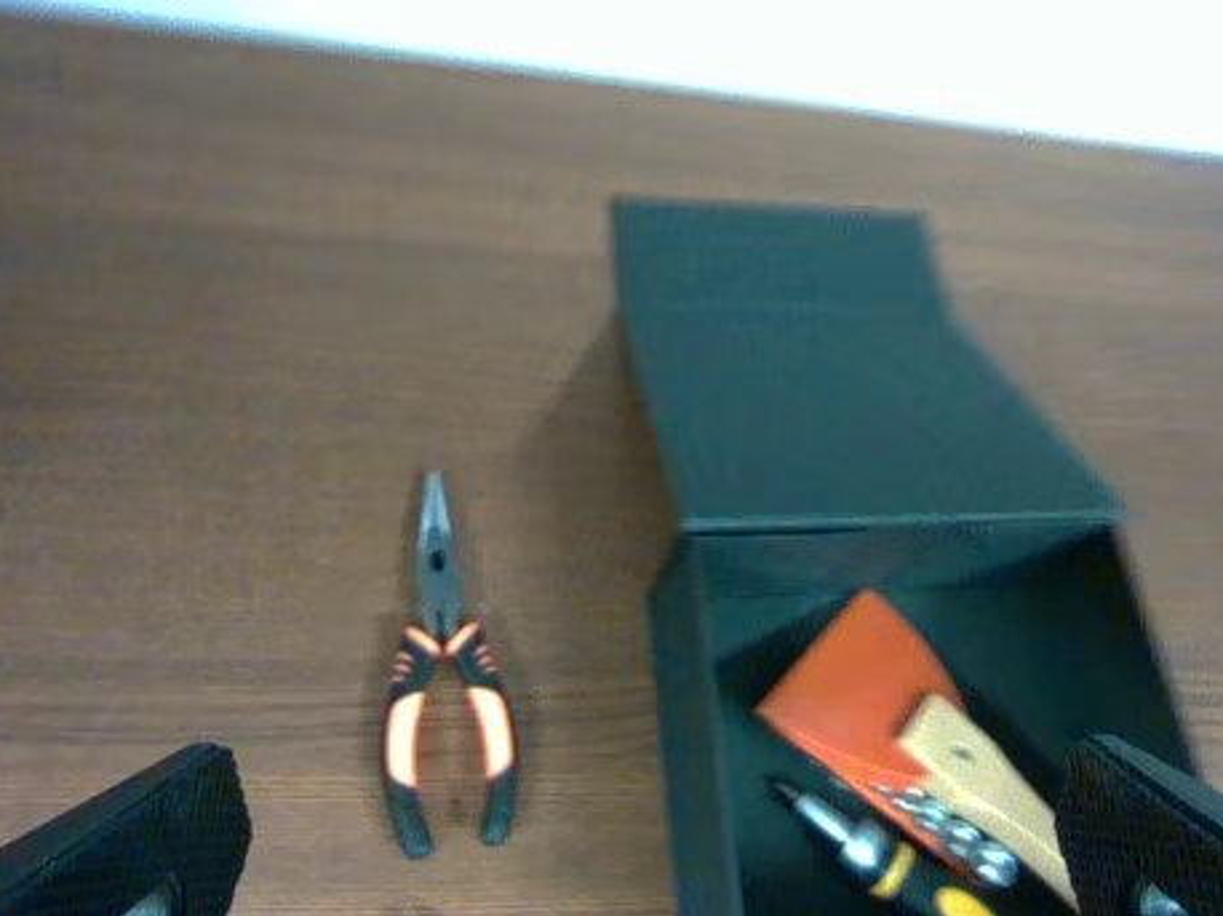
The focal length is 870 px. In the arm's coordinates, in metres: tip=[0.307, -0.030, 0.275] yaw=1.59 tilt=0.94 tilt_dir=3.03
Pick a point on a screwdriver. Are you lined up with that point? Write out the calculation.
Screwdriver: at (903, 879)
Spot straight below the gripper: (532, 885)
Offset right in the picture ≈ 0.149 m
Offset up in the picture ≈ 0.002 m
Picture right, in the arm's axes = (cos(yaw), sin(yaw)) = (cos(1.59), sin(1.59)) = (-0.019, 1.000)
Picture up, in the arm's axes = (-sin(yaw), cos(yaw)) = (-1.000, -0.019)
Move = offset right × picture right + offset up × picture up = 0.149 × (-0.019, 1.000) + 0.002 × (-1.000, -0.019) = (-0.005, 0.149) m
New position = tip + move = (0.307, -0.030) + (-0.005, 0.149) = (0.302, 0.119) m
Length of the move = √((-0.005)² + 0.149²) = 0.149 m
Lined up (within 0.02 m)? 0.149 ≥ 0.02, so no
